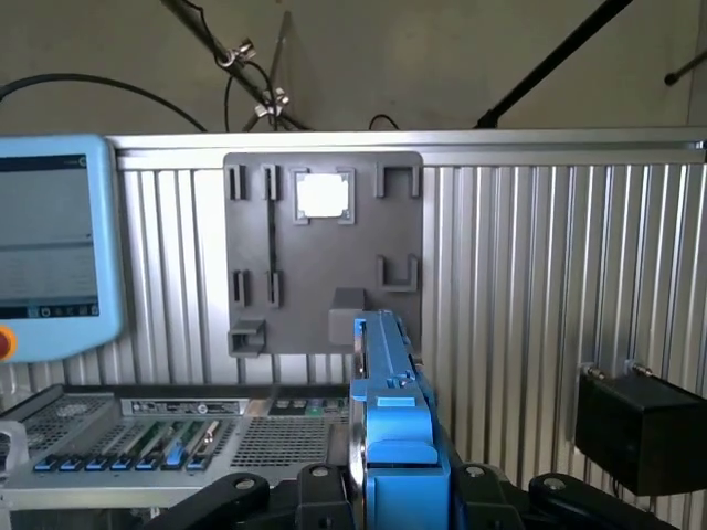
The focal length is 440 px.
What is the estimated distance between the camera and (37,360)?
0.44 m

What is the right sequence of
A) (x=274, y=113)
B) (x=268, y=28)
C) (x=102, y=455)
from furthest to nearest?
(x=268, y=28) → (x=274, y=113) → (x=102, y=455)

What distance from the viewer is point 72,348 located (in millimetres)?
440

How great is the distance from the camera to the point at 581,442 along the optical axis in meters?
0.47

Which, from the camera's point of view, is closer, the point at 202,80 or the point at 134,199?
the point at 134,199

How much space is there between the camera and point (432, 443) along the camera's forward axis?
4.41 inches

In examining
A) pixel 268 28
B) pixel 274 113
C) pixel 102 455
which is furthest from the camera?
pixel 268 28

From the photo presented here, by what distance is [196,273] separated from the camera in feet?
1.55

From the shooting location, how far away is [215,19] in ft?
4.01

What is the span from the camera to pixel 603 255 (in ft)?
1.54

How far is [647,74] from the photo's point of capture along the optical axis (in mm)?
1235

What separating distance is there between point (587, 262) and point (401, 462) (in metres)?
0.44

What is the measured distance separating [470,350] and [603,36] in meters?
1.21

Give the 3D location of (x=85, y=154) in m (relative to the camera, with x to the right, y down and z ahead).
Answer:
(-0.263, -0.114, 0.423)

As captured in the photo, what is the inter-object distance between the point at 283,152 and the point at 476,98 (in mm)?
979

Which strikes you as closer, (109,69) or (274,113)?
(274,113)

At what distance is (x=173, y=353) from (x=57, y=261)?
152mm

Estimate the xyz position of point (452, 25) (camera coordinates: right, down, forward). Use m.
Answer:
(0.284, -0.695, 1.226)

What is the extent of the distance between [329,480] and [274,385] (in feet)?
1.27

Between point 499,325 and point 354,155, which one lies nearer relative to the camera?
point 354,155

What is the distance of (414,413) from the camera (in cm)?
11.3

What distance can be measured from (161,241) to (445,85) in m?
1.03

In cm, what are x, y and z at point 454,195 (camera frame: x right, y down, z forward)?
(10.9, -7.9, 46.5)
